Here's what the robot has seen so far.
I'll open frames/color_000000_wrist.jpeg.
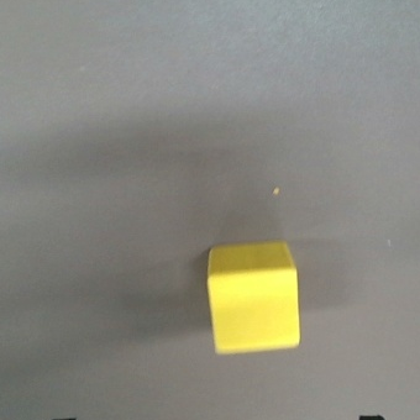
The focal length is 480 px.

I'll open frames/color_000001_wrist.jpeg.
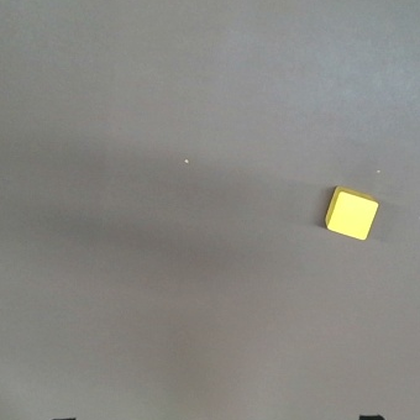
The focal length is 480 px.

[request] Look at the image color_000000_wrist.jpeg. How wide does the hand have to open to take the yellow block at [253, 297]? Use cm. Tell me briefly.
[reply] Something like 4.9 centimeters.
